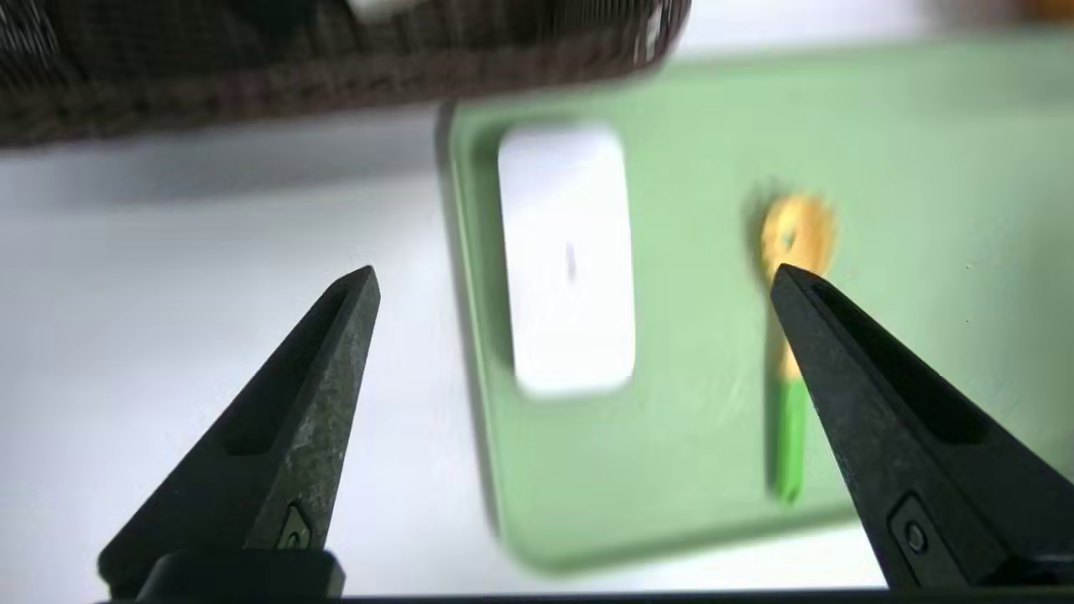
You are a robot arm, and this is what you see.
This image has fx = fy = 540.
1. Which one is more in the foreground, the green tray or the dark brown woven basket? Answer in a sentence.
Depth-wise, of the green tray and the dark brown woven basket, the nearer is the dark brown woven basket.
